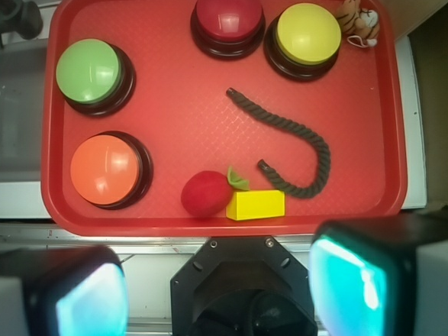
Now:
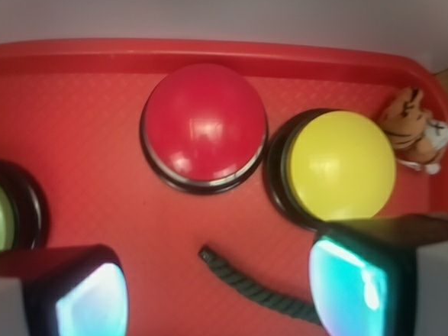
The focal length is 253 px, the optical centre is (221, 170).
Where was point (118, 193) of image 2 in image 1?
[177, 62]
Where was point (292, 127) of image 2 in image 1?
[278, 16]
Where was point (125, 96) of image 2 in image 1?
[180, 10]
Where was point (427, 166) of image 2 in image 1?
[367, 40]
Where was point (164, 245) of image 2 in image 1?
[205, 90]
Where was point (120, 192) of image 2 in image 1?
[179, 61]
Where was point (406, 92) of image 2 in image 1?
out of view
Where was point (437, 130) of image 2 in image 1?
[368, 13]
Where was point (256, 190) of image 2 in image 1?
[260, 58]
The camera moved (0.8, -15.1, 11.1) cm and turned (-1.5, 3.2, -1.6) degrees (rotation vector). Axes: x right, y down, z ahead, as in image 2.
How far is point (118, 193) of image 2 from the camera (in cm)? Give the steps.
Same point in image 1: (177, 62)
Lens distortion: small
Without the rotation = (177, 62) rotated by (1.5, -3.2, 1.6) degrees = (165, 51)
Parallax in y = 51 − 193 = -142 px
Pixels from centre = 51 − 170 = -119 px
Depth = (focal length × move down − pixels from centre × move ahead) / parallax = (253 × (-15.1) − (-119) × 11.1) / (-142) = (-3820.3 − (-1320.9)) / (-142) = -2499.4 / (-142) = 17.6 cm
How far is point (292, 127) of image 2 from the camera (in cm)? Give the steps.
Same point in image 1: (278, 16)
Lens distortion: too large to triangulate
Estimated depth ≈ 16.3 cm
